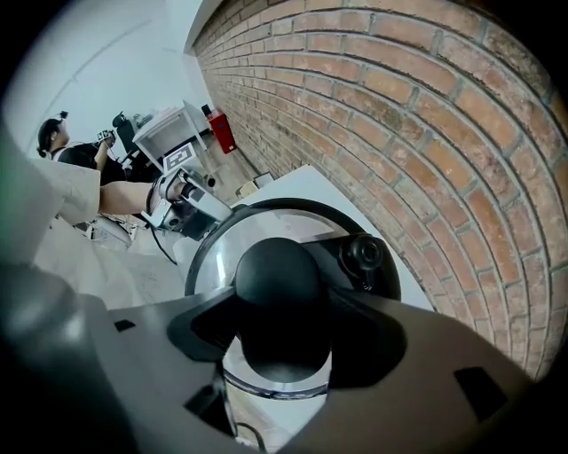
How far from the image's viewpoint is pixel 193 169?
199 millimetres

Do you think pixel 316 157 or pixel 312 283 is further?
pixel 316 157

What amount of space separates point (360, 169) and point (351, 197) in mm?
114

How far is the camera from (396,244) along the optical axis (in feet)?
1.12

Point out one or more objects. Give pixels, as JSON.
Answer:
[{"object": "lid", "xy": [216, 256]}]

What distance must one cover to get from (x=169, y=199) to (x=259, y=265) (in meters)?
0.20

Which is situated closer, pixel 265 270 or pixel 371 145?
pixel 265 270

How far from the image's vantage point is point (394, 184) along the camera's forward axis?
26.6 cm

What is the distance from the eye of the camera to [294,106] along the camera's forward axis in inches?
15.66

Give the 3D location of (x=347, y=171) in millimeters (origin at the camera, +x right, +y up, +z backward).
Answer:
(199, 163, -384)

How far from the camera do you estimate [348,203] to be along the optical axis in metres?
0.42

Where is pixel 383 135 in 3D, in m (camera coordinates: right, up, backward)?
(0.219, 0.194, -0.223)

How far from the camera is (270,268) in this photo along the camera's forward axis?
0.10 metres

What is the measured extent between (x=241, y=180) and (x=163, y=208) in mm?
1424

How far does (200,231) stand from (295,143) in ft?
1.72

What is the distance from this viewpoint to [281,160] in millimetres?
762

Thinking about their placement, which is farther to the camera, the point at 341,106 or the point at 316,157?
the point at 316,157

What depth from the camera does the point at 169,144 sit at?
1.80 m
